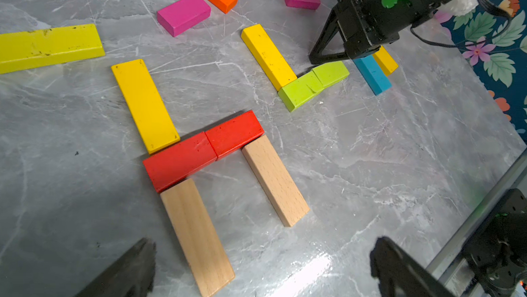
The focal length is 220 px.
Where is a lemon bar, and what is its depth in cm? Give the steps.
Pixel: (37, 48)
Endpoints: (35, 30), (40, 66)
Size in pixels = sqrt((40 - 35)**2 + (66 - 30)**2) = 36 px
Actual size ~ 3.2 cm
Depth = focal length * actual size / size in pixels = 220 * 3.2 / 36 = 19.6 cm
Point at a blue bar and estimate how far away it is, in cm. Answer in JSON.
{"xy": [372, 75], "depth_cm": 35.7}
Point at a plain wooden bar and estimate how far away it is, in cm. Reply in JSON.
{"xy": [196, 237], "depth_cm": 19.3}
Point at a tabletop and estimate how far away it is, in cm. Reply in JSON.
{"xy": [394, 169], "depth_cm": 32.1}
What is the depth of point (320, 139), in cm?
29.2
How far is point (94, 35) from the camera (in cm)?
22.4
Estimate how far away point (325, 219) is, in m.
0.256
